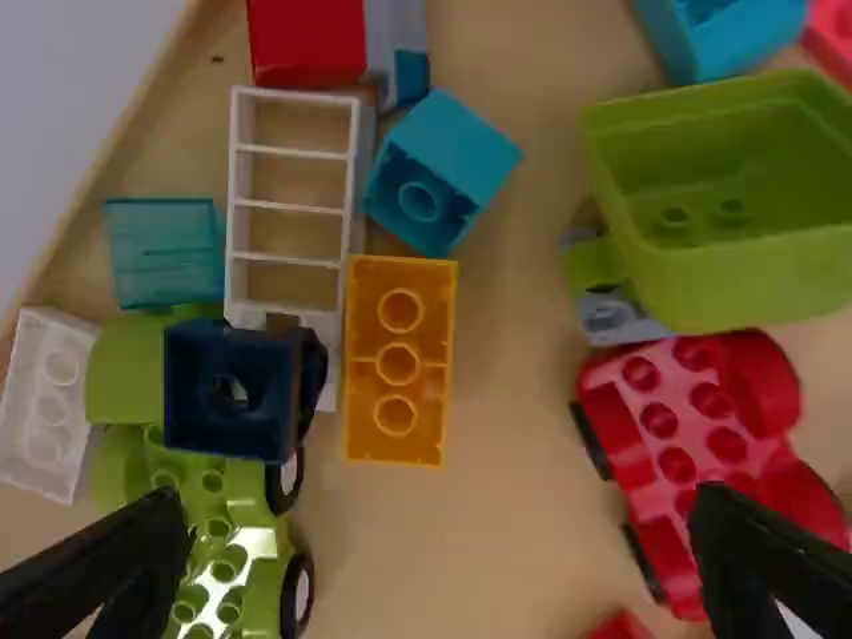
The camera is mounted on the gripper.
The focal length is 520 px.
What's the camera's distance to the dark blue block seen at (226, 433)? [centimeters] Roughly 14.0 centimeters.
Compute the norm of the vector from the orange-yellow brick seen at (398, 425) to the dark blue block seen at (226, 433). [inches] I'd say 1.9 inches.
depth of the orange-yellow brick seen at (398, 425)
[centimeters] Close to 16.1 centimeters.
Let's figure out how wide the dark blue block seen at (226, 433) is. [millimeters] The dark blue block seen at (226, 433): about 40 millimeters.
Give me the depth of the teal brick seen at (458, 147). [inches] It's roughly 5.7 inches from the lens.
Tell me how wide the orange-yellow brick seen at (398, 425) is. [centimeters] Something like 3.3 centimeters.
